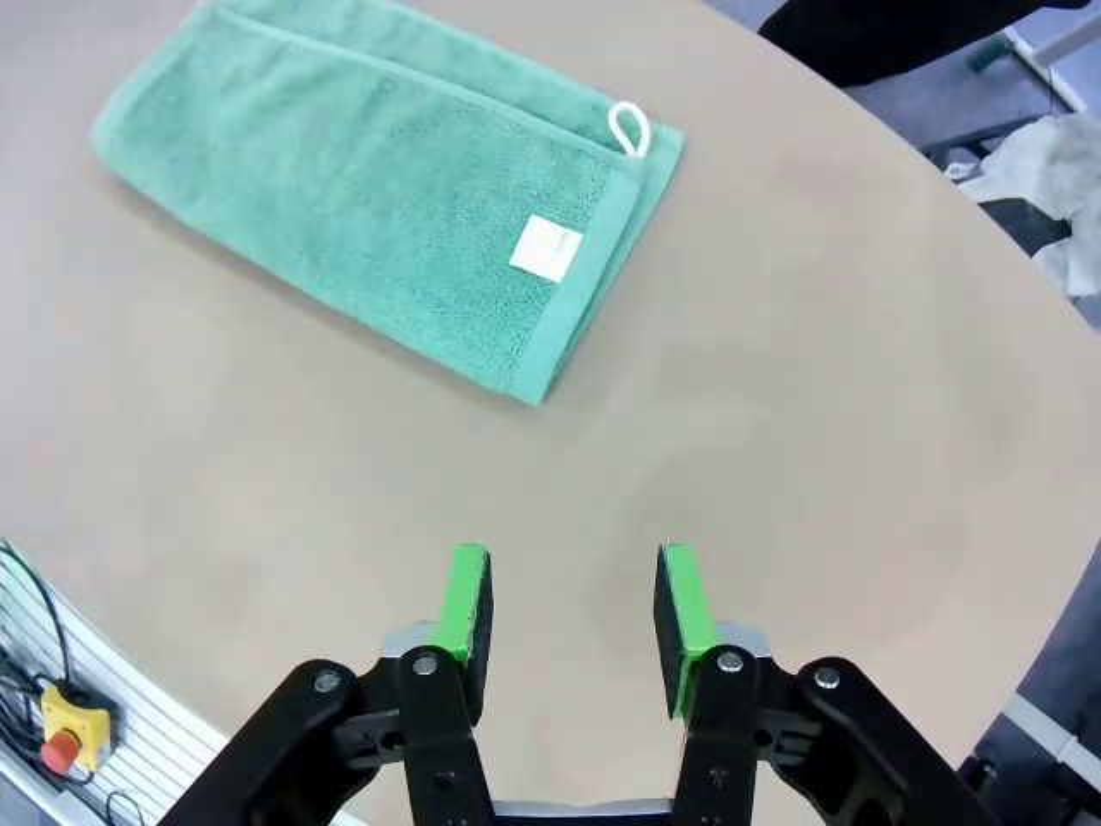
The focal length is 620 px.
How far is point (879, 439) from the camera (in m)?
0.353
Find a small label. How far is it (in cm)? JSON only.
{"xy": [549, 250], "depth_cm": 34.3}
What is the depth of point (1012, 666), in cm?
36.8
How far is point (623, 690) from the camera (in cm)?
36.7
